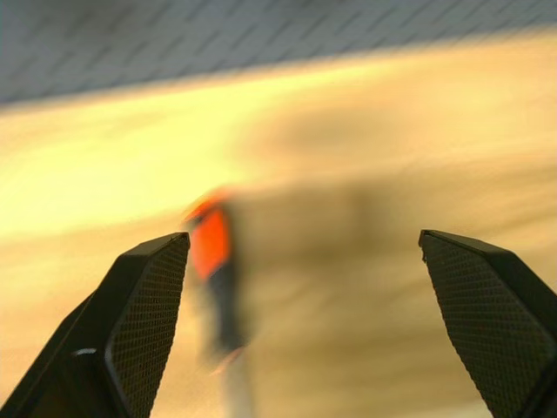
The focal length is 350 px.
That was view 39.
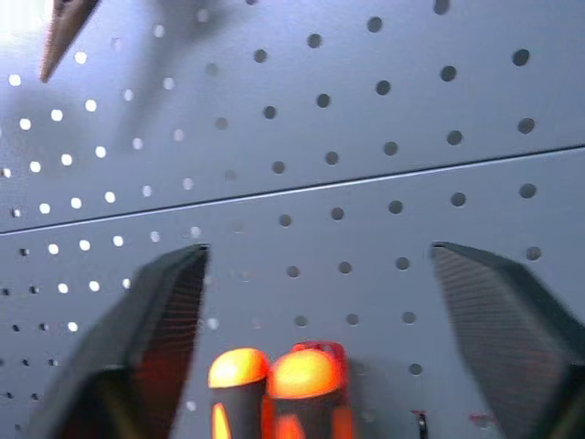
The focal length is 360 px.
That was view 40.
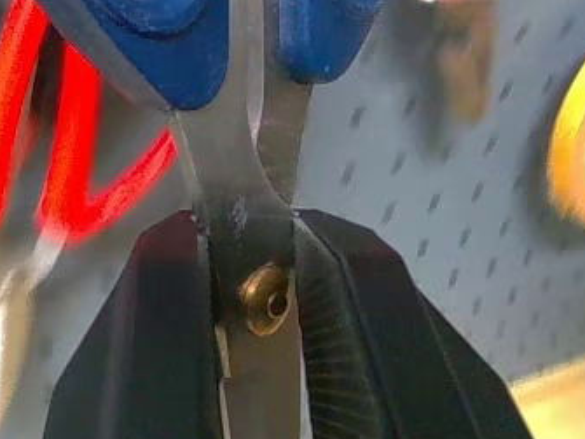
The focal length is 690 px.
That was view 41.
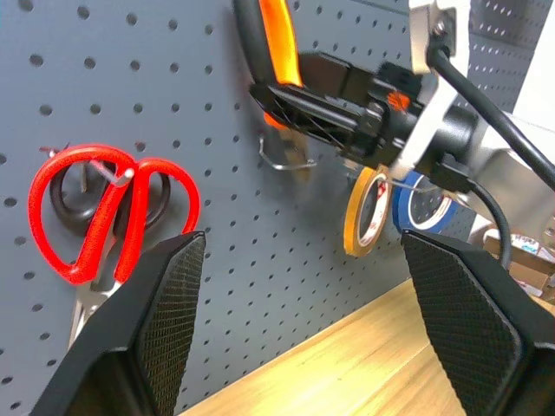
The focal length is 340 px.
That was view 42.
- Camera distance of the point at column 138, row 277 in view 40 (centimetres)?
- 7.8 cm from the camera.
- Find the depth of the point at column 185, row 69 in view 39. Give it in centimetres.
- Close to 23.8 cm.
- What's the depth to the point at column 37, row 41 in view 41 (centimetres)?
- I'd estimate 15.4 cm.
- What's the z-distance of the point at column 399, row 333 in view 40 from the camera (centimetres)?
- Somewhere near 16.3 cm.
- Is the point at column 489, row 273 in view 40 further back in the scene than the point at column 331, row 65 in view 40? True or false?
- False
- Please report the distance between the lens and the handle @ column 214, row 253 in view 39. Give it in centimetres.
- Its depth is about 19.1 cm.
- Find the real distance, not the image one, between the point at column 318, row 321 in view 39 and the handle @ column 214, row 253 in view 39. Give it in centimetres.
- Close to 6.6 cm.
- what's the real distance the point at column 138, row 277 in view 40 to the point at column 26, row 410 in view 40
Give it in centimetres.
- Roughly 26.2 cm in a straight line.
